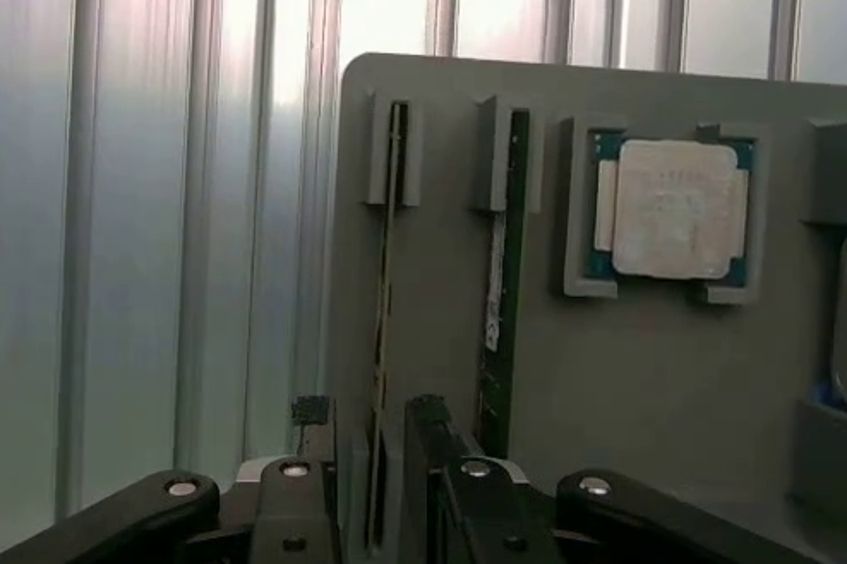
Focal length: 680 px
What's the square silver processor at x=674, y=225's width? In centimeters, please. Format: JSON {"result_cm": 4.0}
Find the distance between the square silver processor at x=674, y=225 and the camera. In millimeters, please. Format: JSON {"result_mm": 211}
